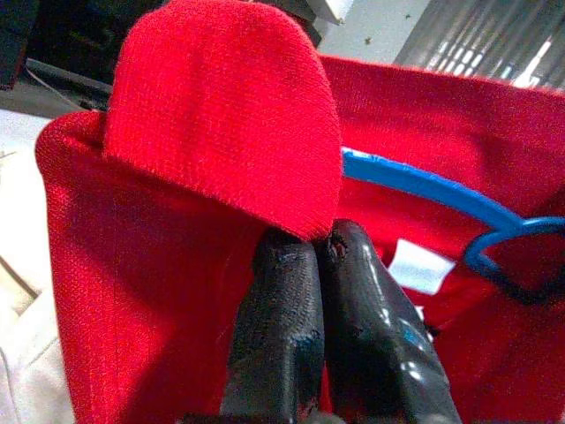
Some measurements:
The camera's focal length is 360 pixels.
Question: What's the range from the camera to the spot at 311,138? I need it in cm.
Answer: 7.8 cm

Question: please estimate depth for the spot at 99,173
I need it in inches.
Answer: 3.2 in

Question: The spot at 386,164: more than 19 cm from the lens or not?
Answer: Nope

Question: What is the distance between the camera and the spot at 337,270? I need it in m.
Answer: 0.072 m

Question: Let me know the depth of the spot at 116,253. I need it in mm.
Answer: 93 mm

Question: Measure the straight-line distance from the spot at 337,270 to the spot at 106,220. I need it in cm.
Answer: 5.8 cm

